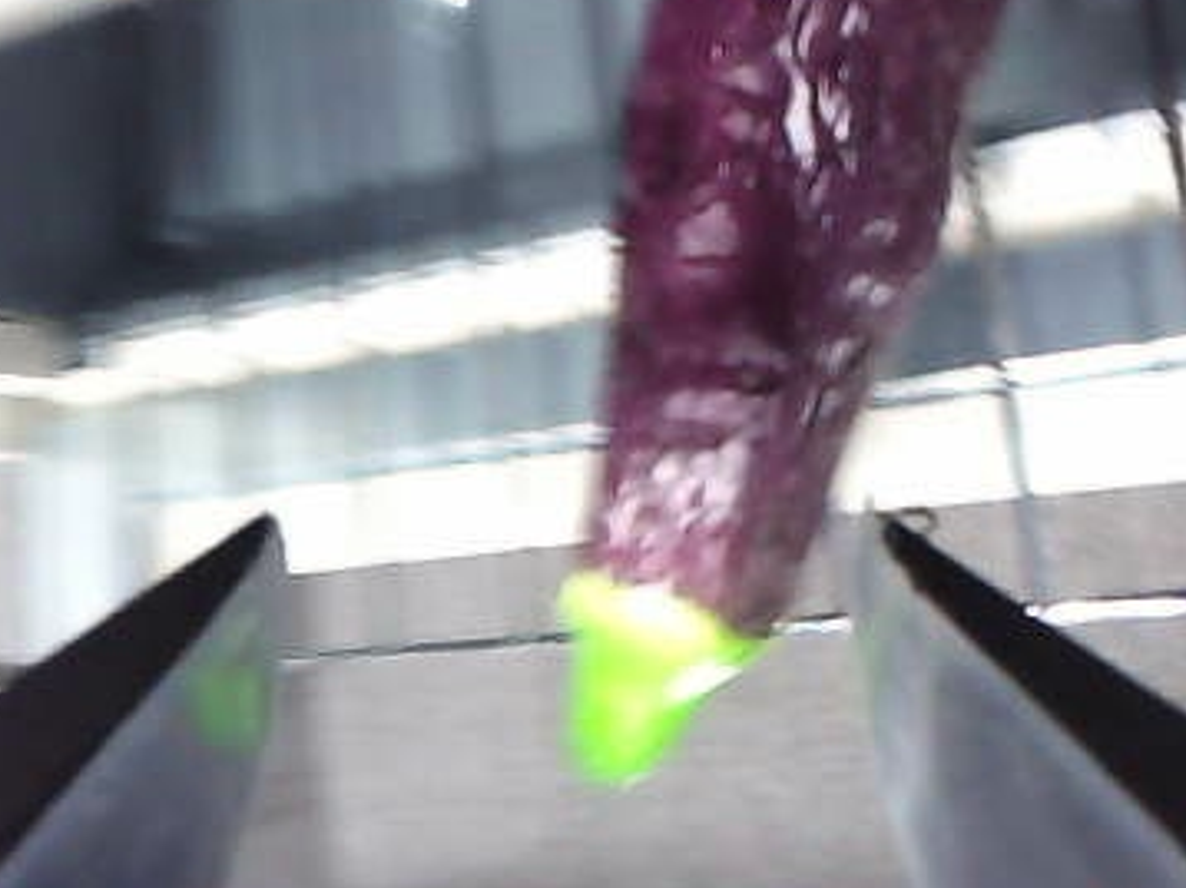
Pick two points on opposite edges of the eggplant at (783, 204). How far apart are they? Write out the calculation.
Physical span: about 3.4 cm
Endpoints: (623, 158), (935, 249)
Span in the image = sqrt((935 - 623)^2 + (249 - 158)^2) = 325 px
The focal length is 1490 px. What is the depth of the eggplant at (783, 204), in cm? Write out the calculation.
Depth = focal length * physical span / span in the image = 1490 * 3.4 / 325 = 15.6 cm
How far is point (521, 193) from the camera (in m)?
0.276
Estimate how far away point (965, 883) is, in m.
0.108
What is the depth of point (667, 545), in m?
0.158
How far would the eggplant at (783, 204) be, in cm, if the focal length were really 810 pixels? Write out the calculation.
Depth = focal length * physical span / span in the image = 810 * 3.4 / 325 = 8.5 cm
